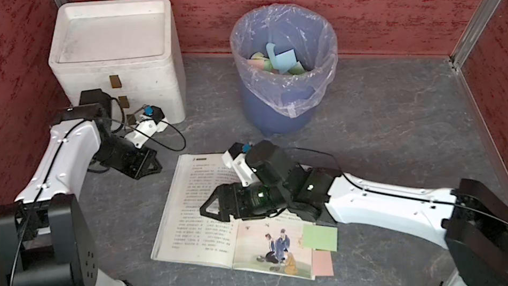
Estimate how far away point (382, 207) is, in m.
0.532
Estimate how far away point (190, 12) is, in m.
1.139
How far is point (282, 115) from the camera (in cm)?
89.3
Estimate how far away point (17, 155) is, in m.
0.905
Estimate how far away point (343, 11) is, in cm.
112.9
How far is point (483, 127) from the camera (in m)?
1.132
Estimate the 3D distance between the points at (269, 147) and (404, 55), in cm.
79.2
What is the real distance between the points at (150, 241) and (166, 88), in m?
0.353
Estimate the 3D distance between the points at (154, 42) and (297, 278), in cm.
61.9
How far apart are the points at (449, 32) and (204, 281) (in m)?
0.998
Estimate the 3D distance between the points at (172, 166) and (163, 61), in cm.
28.1
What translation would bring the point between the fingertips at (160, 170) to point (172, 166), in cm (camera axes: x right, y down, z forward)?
-0.4, 1.7, 13.9
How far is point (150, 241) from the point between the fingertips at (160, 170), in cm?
16.4
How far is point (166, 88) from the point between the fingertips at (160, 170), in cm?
20.4
